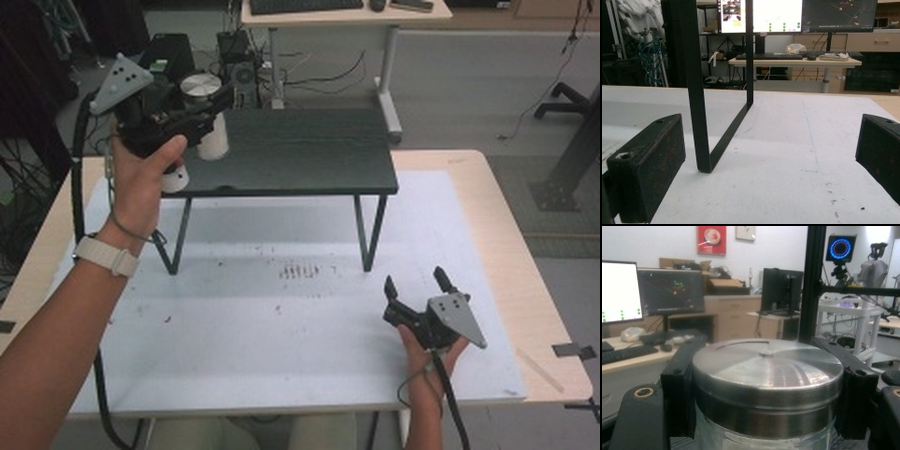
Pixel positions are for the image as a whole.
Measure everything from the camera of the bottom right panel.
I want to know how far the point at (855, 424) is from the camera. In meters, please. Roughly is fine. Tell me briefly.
The camera sees the point at (855, 424) at a depth of 0.08 meters.
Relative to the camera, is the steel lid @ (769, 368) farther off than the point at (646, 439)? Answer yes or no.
yes
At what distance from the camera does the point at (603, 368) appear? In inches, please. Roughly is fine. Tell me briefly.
The point at (603, 368) is at a depth of 39 inches.
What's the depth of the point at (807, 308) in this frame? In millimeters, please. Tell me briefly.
In camera coordinates, the point at (807, 308) has a depth of 1395 millimeters.
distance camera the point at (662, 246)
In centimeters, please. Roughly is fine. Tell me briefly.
From the lens, the point at (662, 246) is about 264 centimeters away.
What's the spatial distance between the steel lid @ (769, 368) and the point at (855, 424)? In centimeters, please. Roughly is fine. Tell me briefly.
Between the steel lid @ (769, 368) and the point at (855, 424), the distance is 4 centimeters.
